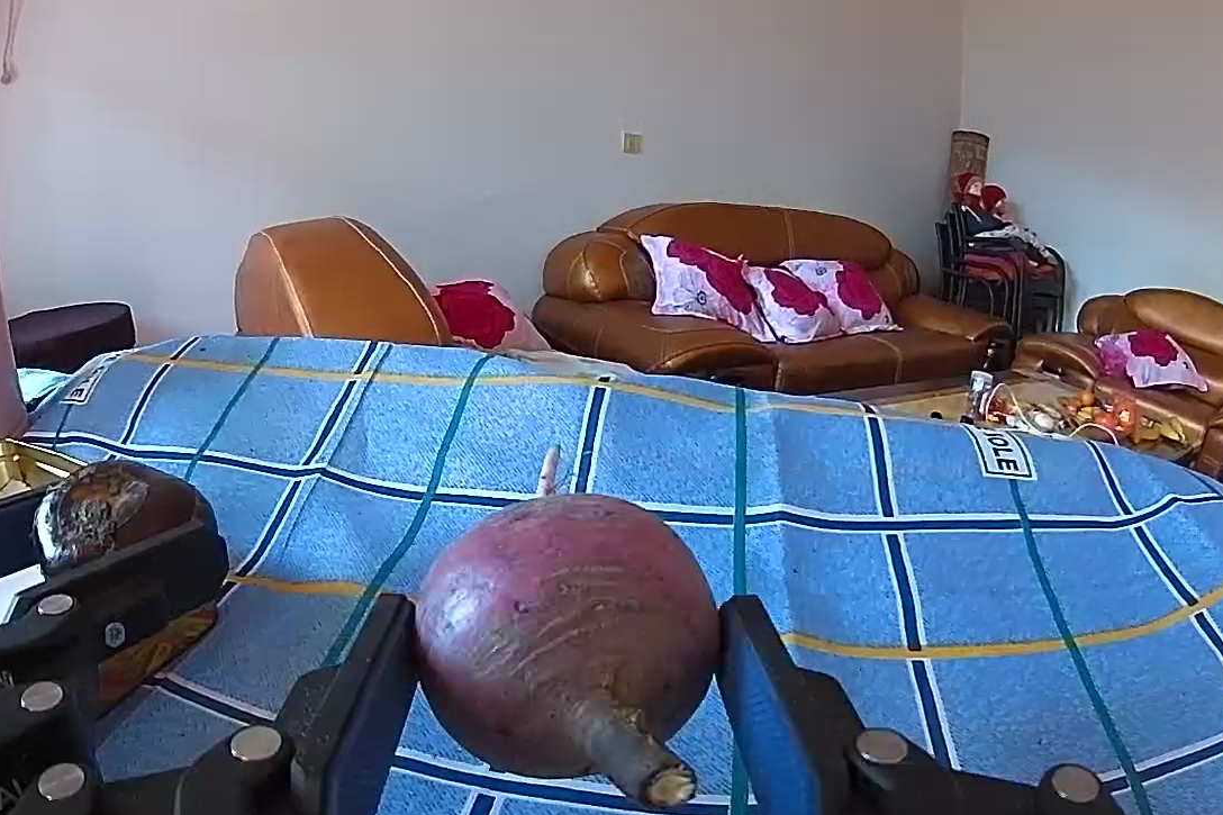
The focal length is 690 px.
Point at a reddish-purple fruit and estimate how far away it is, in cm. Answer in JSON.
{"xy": [570, 618], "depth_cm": 9.6}
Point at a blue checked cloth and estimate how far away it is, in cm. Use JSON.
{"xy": [1020, 603], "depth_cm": 25.6}
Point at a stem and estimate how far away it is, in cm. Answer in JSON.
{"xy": [614, 740], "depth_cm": 8.7}
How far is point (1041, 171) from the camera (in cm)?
317.8
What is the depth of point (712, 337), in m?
2.198
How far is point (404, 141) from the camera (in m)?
2.364
